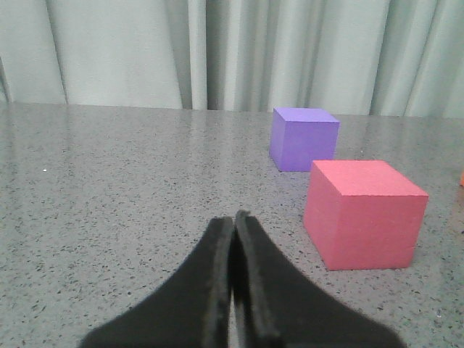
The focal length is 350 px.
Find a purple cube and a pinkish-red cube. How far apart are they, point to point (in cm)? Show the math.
Purple cube: pixel (303, 133), depth ≈ 38.7 cm
Pinkish-red cube: pixel (365, 210), depth ≈ 23.3 cm
Offset in the image plane ≈ 6.1 cm
Depth offset = 38.7 − 23.3 = 15.4 cm
Distance = √(offset in the image plane² + depth offset²) = √(6.1² + 15.4²) = 16.6 cm
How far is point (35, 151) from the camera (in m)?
0.418
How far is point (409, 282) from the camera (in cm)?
24.2
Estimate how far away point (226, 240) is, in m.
0.101
